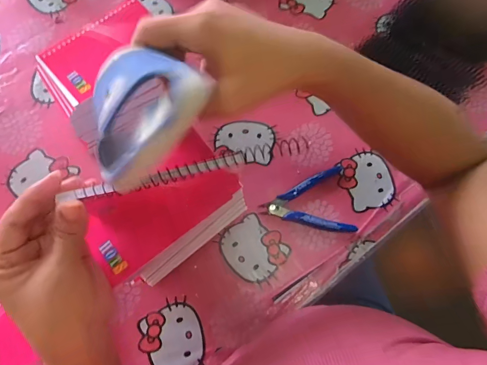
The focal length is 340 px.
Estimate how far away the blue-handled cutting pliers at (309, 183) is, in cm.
44.4
